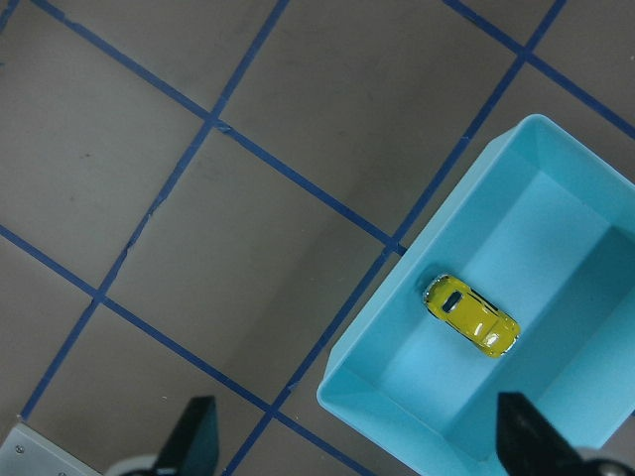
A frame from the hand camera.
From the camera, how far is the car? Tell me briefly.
47.6 cm, roughly.
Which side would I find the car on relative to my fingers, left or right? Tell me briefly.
From what I can see, right.
